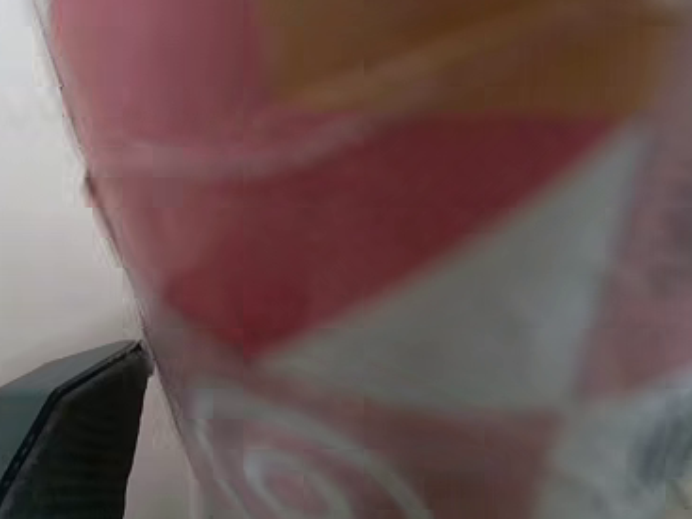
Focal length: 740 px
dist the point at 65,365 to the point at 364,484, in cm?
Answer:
Somewhere around 4.1 centimetres.
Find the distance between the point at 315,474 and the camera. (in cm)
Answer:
Approximately 6.2 centimetres.
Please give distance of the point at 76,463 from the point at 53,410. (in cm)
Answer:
Just about 0.6 centimetres.
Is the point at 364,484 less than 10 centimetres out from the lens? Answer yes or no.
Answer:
yes
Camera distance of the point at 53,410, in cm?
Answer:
Roughly 7.2 centimetres.
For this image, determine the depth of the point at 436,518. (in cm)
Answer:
It's roughly 6.4 centimetres from the lens.
